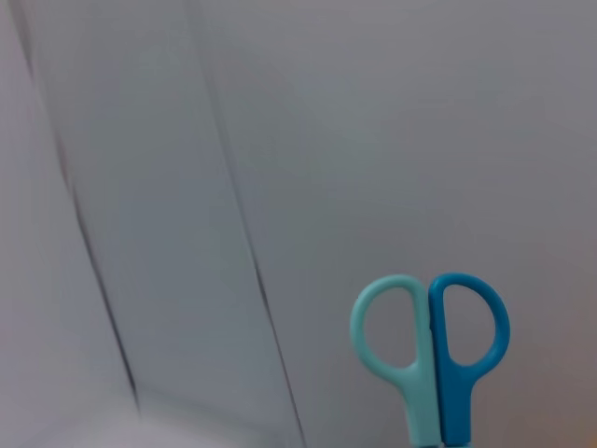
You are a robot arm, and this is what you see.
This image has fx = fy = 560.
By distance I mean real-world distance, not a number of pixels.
Query: Between point x=341, y=395 and point x=525, y=167, how far is it?
Result: Looks like 0.325 m.
Query: Depth of point x=271, y=394 from the viewer?
Result: 0.690 m.
Query: Depth reading at point x=420, y=190?
Result: 0.451 m from the camera.
Query: Along the viewing direction, how far away is point x=341, y=395?
Result: Around 0.601 m.
Query: Which has the lower depth value, point x=525, y=167 or point x=20, y=88?
Result: Looks like point x=525, y=167.
